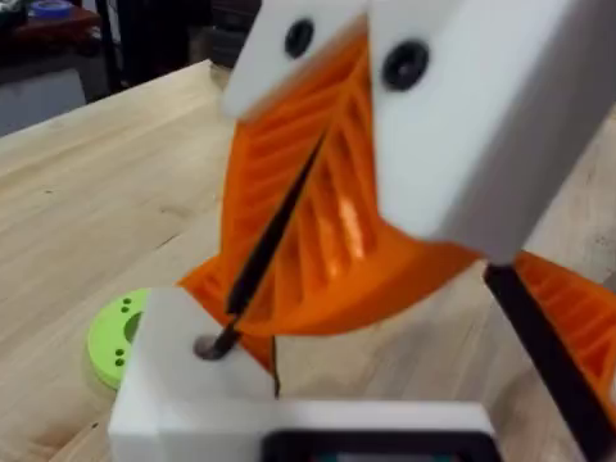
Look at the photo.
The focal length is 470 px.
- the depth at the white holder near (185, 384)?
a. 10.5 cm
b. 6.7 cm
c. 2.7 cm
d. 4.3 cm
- a
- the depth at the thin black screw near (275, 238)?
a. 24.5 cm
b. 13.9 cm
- b
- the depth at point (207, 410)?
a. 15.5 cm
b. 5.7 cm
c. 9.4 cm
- c
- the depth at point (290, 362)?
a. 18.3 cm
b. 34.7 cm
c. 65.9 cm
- b
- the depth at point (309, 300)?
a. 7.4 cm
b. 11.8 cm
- b
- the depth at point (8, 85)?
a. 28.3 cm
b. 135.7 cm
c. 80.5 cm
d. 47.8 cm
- b
